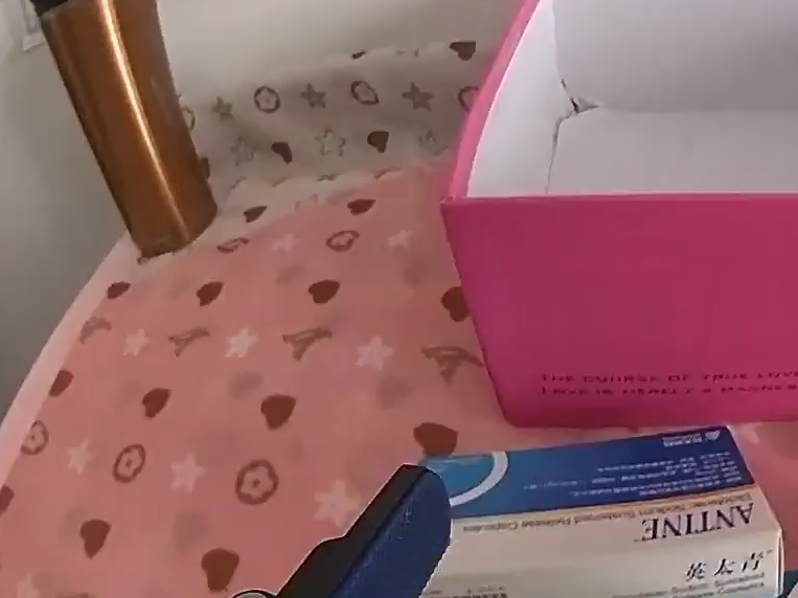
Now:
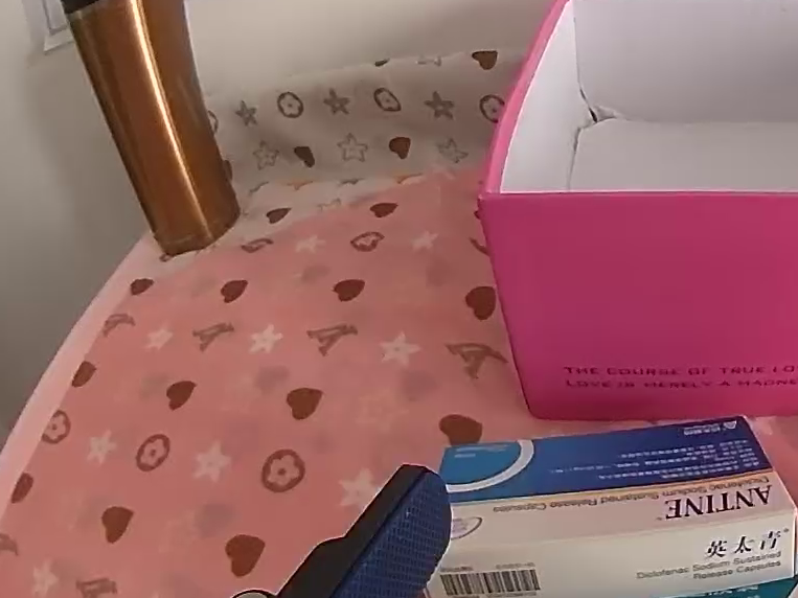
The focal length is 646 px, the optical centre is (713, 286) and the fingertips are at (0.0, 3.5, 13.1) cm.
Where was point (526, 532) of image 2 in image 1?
[498, 553]
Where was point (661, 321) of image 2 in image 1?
[637, 326]
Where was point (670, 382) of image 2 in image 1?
[650, 388]
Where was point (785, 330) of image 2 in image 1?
[770, 335]
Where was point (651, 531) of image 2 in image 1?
[627, 553]
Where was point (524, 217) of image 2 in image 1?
[494, 224]
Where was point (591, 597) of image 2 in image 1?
out of view
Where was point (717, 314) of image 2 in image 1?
[697, 318]
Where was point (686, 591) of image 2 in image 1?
out of view
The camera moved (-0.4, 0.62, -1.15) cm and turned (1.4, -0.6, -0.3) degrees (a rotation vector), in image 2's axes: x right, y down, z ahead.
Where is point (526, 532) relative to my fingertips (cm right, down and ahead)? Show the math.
In image 1: (498, 553)
Lens distortion: too large to triangulate
Depth ≈ 16.2 cm
Right of the camera ≈ -5.1 cm
Down from the camera ≈ 6.7 cm
From the fingertips = (right, down, depth) − fingertips = (-5.1, 6.7, 16.2) − (0.0, 3.5, 13.1) = (-5.1, 3.2, 3.1) cm
Would the fingertips close on that exact spot? no
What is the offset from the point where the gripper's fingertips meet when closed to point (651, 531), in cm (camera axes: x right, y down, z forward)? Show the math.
In image 1: (627, 553)
Lens distortion: too large to triangulate
Depth ≈ 16.4 cm
Right of the camera ≈ -1.7 cm
Down from the camera ≈ 6.6 cm
From the fingertips = (right, down, depth) − fingertips = (-1.7, 6.6, 16.4) − (0.0, 3.5, 13.1) = (-1.7, 3.1, 3.3) cm
Would the fingertips close on that exact spot? no
